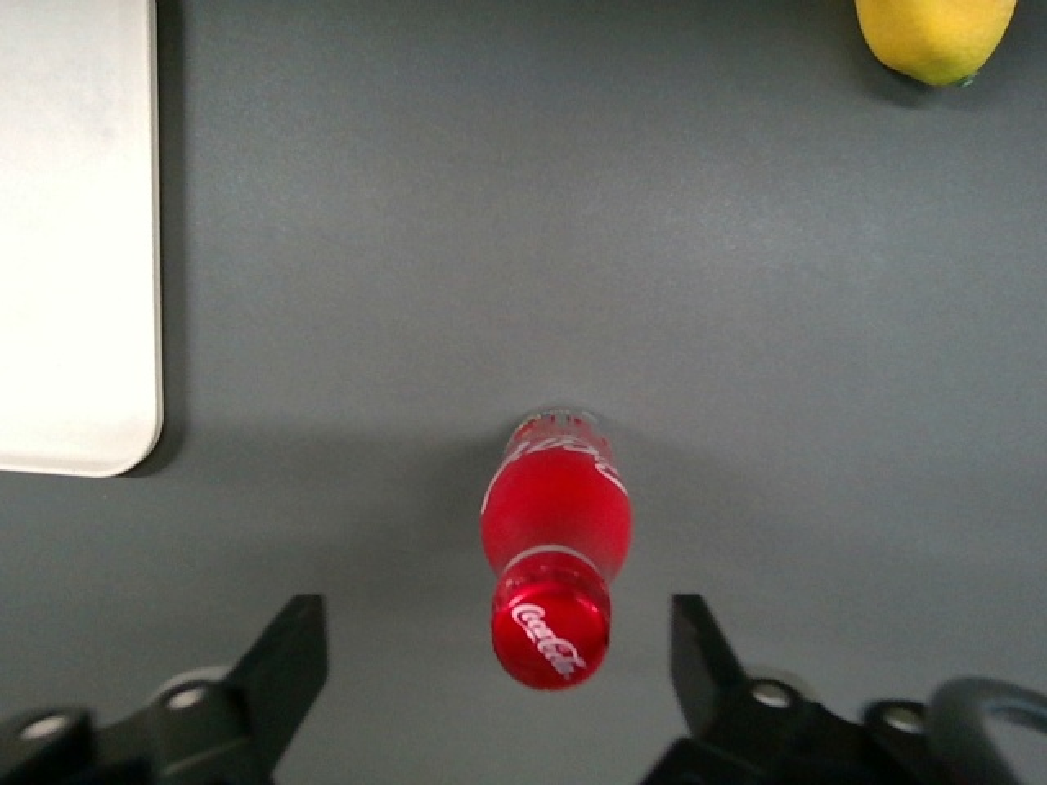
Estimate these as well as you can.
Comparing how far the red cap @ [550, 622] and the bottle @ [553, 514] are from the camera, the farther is the bottle.
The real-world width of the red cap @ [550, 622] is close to 1.1 in.
